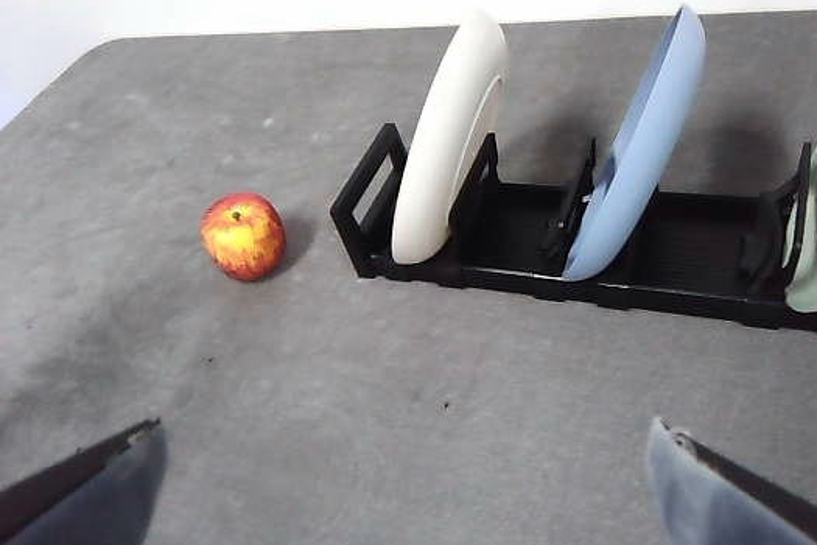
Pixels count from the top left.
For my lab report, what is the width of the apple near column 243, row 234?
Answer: 6.8 cm
